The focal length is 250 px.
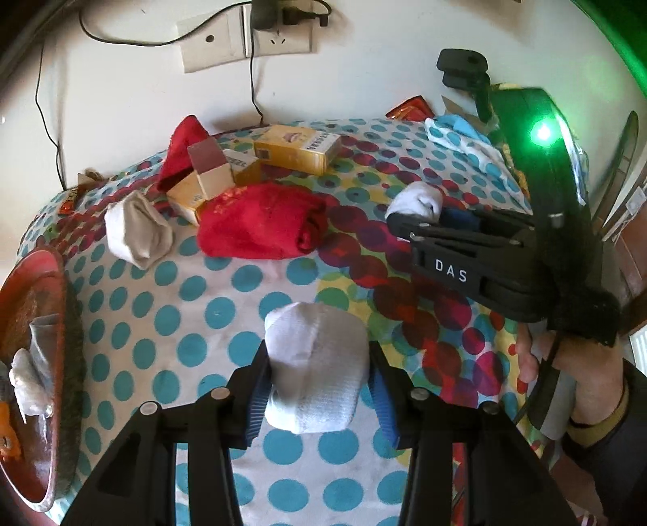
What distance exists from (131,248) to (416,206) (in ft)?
0.745

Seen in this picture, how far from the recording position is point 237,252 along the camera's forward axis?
182mm

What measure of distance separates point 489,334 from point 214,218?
0.233 meters

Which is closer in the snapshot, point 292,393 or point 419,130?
point 292,393

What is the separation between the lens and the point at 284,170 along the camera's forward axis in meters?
0.253

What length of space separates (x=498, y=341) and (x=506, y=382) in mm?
34

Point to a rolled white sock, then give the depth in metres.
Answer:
[318, 368], 0.096 metres

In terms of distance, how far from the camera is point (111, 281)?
0.583 feet

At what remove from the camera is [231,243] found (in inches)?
7.00

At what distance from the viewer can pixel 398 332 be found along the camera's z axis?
162mm

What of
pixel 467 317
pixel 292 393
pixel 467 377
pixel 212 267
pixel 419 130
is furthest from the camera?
pixel 419 130

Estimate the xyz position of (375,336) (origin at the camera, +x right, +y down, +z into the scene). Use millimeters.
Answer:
(38, 39, 161)

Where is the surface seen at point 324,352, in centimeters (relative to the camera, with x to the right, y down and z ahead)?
(0.2, 3.0, 9.8)

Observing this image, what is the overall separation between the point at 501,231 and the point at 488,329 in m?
0.077

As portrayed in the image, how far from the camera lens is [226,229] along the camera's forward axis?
17.4 centimetres

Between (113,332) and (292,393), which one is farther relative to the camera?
(113,332)

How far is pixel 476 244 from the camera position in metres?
0.115

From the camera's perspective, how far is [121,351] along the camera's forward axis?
14.5 cm

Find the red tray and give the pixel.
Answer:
[57, 283]
